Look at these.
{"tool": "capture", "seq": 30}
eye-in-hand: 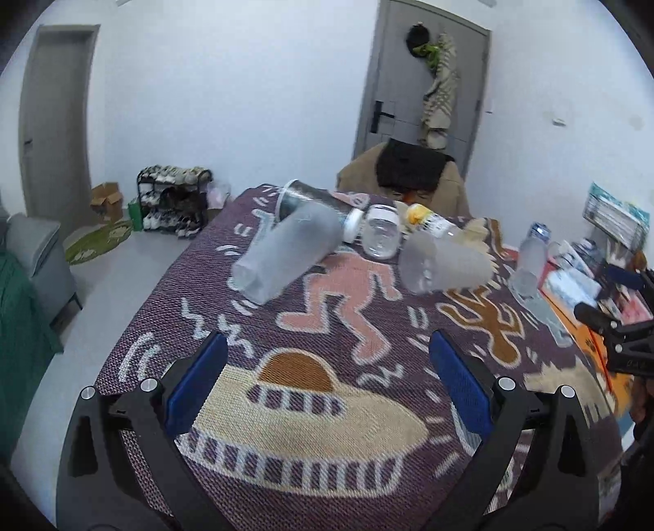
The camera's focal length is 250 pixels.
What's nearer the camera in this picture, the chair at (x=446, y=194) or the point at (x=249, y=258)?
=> point at (x=249, y=258)
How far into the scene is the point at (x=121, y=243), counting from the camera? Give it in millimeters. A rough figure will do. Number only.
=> 1581
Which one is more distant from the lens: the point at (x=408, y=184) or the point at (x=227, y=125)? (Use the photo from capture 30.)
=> point at (x=227, y=125)
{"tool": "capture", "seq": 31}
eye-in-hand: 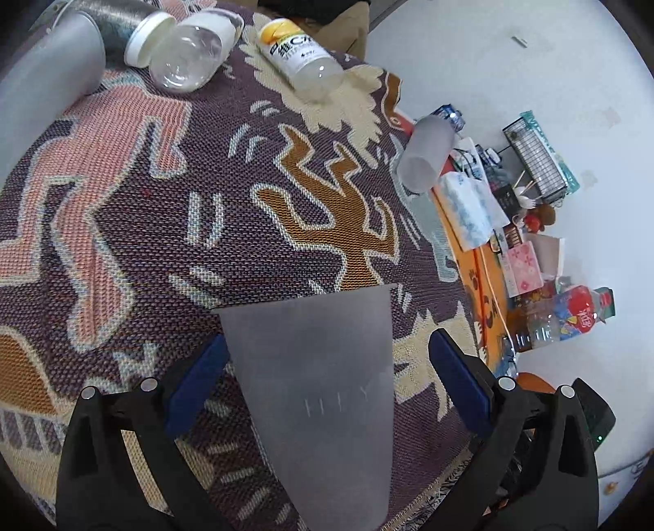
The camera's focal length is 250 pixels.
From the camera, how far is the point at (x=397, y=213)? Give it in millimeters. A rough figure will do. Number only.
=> 289
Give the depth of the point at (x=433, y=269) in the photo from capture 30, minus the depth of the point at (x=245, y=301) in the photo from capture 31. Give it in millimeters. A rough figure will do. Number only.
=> 159
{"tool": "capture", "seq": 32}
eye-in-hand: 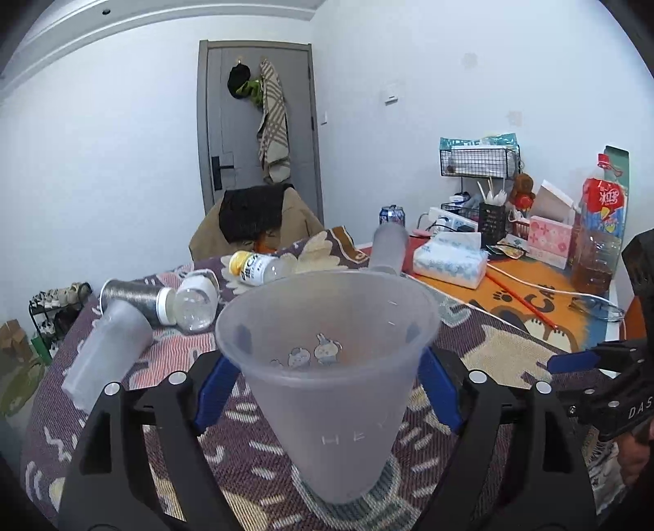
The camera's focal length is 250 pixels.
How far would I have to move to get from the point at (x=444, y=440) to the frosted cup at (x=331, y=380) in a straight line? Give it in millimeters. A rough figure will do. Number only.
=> 178
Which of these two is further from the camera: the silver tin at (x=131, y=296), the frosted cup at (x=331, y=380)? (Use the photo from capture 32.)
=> silver tin
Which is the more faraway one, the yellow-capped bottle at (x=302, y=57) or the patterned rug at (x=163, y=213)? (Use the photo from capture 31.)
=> yellow-capped bottle
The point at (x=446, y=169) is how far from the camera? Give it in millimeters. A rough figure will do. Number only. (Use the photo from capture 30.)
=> 903
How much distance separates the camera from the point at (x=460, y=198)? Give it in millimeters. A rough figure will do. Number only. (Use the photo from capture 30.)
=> 858
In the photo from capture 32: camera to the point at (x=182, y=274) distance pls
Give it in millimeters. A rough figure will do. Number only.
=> 477
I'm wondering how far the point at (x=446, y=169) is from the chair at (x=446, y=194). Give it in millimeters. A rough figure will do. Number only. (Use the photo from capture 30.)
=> 120
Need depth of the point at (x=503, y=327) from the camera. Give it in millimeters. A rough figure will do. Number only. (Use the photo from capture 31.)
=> 454
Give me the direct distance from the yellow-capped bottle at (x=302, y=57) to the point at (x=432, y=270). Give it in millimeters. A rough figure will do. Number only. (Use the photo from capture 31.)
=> 301
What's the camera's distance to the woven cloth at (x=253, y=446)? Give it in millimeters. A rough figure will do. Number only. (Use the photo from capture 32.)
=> 166
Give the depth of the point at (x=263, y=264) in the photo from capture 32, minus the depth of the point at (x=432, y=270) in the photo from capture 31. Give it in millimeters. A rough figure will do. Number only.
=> 130
